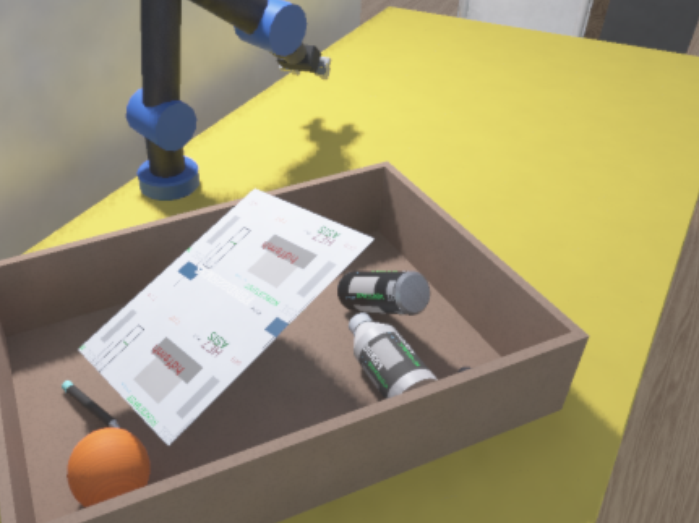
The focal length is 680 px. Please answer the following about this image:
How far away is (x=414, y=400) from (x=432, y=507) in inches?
5.05

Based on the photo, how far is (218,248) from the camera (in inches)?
31.45

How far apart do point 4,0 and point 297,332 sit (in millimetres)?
648

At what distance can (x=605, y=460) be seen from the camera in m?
0.78

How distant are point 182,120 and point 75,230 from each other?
0.25 meters

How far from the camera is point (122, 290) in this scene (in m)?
0.91

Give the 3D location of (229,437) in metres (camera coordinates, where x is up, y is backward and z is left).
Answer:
(-0.201, -0.759, 0.137)

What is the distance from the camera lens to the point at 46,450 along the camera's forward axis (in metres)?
0.72

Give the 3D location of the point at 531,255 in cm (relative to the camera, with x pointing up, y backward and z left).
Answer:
(1.0, -106.1, -26.4)

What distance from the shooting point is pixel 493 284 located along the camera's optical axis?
86.0 cm

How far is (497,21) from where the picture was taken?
8.052ft

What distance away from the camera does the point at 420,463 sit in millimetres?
755

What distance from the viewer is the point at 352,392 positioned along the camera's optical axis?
82.5 cm

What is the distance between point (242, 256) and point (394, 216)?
0.32m

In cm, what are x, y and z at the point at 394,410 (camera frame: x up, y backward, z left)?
(-14.3, -66.7, -4.1)

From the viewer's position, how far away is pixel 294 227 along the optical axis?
0.78 metres
